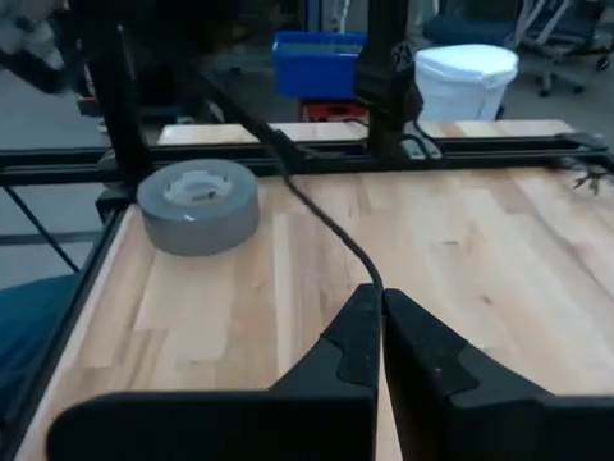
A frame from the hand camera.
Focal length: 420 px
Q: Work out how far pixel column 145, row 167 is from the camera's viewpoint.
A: about 58.8 cm
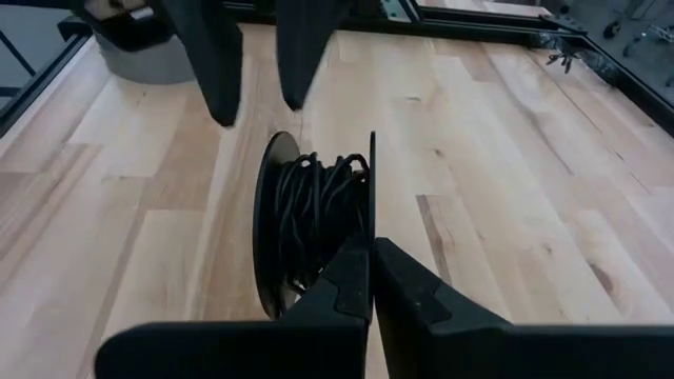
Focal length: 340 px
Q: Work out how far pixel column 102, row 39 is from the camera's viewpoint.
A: about 34.7 cm
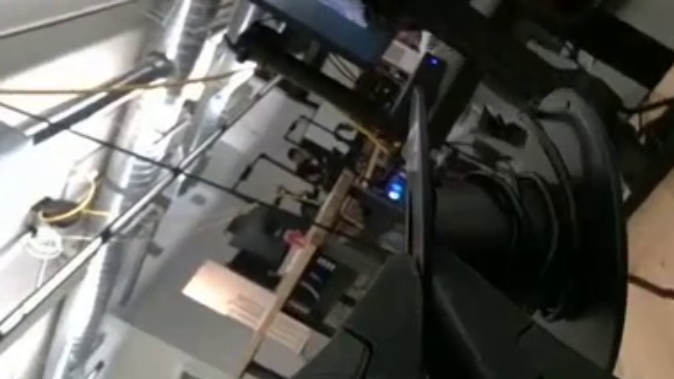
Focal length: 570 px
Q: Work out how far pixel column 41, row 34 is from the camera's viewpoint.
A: about 354.8 cm
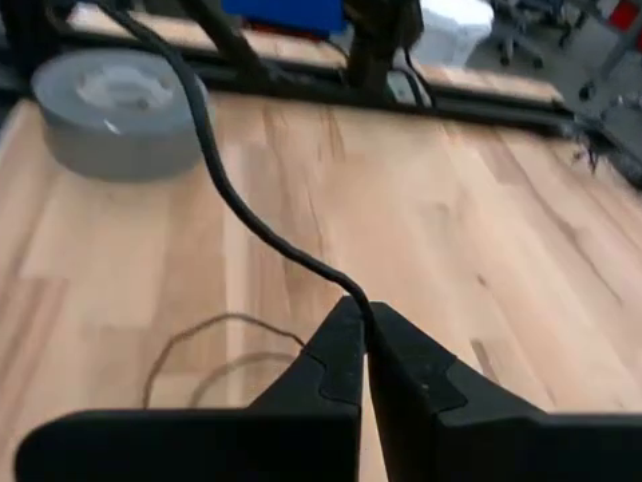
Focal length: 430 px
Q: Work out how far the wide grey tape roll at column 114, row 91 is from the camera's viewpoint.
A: about 39.2 cm
